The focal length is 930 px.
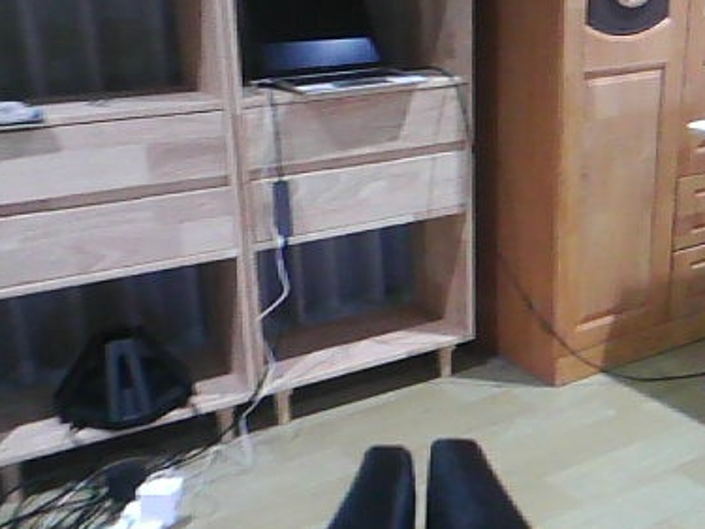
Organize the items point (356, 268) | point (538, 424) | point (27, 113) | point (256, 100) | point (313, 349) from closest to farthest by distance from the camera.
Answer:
1. point (27, 113)
2. point (256, 100)
3. point (538, 424)
4. point (313, 349)
5. point (356, 268)

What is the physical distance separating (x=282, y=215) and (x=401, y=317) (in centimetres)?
60.9

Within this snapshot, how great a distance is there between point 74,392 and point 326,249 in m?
0.768

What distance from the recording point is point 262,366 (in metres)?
2.124

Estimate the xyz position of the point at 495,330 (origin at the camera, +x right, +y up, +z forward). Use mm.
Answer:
(388, -179, 2492)

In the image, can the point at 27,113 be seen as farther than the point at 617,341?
No

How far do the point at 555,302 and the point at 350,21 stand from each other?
82.9cm

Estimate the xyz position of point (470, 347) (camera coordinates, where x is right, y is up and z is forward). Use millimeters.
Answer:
(329, -230, 2551)

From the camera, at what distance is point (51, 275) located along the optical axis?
1842mm

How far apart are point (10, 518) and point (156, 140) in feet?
2.619

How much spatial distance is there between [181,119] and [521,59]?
80.1 centimetres

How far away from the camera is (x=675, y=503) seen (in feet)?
5.747

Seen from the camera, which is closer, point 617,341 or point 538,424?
point 538,424

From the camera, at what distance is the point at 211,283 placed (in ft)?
7.265

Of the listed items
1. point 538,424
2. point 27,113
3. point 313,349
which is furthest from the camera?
point 313,349

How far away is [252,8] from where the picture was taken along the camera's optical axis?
6.965 ft

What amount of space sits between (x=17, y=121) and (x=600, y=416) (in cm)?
137.4

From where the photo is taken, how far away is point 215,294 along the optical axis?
2216 millimetres

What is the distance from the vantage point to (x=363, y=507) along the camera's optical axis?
0.322 ft

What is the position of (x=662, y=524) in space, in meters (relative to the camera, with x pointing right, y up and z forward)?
(0.576, -0.483, 1.693)

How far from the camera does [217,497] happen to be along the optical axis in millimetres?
1905

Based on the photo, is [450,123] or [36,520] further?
[450,123]

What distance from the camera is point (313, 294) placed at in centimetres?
252.3
